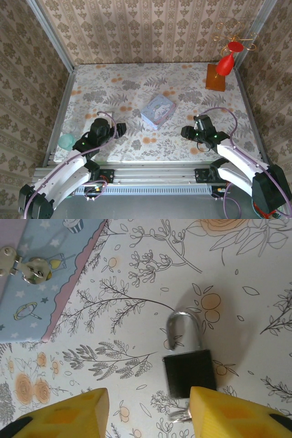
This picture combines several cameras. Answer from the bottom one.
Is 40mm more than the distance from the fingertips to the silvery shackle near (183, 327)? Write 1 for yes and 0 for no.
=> 0
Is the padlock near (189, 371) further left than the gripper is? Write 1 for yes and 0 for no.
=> 0
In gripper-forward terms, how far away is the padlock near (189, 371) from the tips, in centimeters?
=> 2.1cm
